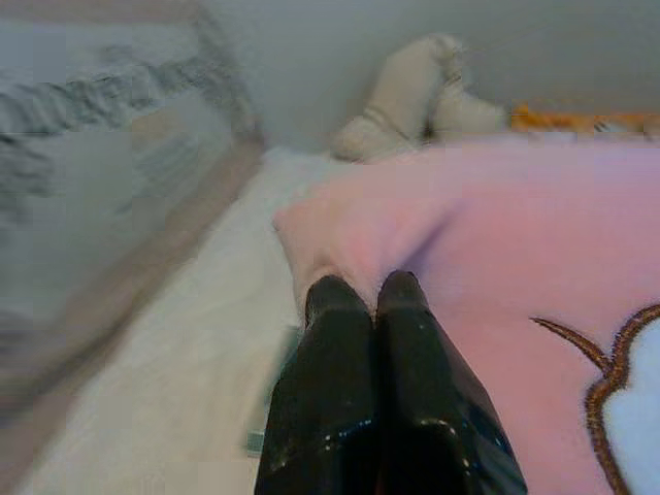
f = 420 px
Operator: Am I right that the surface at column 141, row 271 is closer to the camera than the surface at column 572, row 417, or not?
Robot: No.
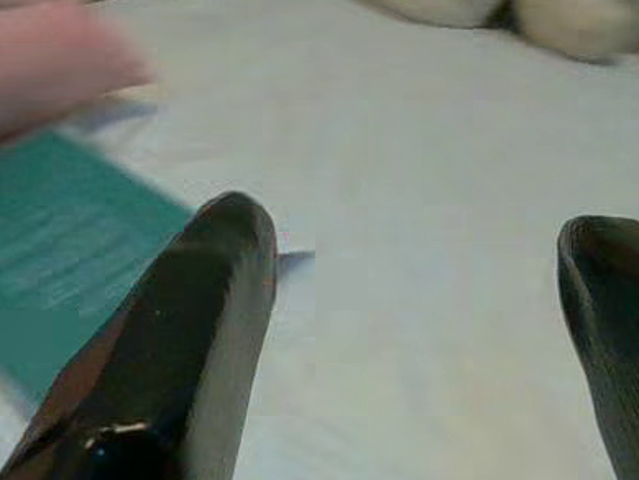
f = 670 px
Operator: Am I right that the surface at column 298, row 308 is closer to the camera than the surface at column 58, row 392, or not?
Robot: No.
